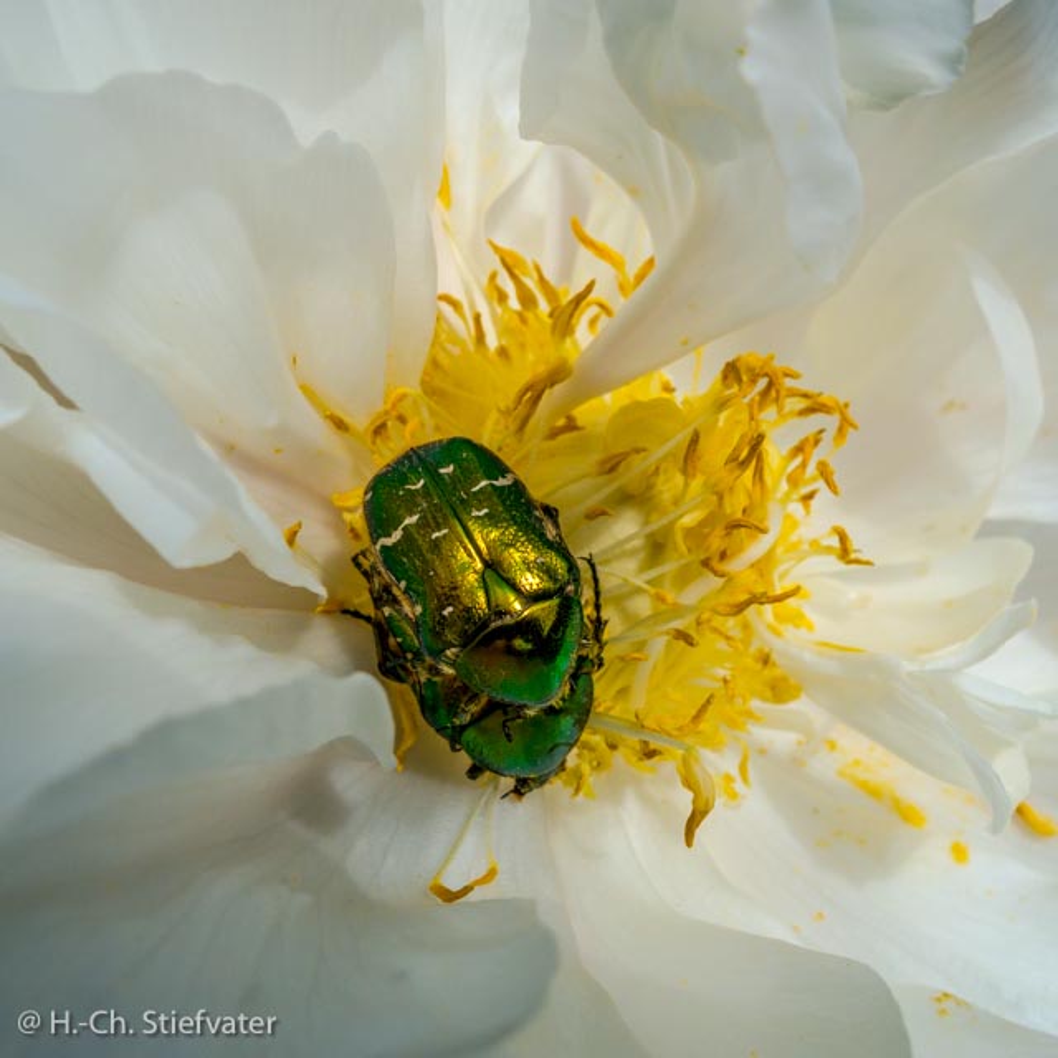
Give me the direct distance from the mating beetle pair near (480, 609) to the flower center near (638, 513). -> Best guess: 19 millimeters.
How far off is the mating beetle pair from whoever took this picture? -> Estimated at 130 millimeters.
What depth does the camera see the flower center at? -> Roughly 145 millimeters.
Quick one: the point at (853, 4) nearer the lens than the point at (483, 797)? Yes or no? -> yes
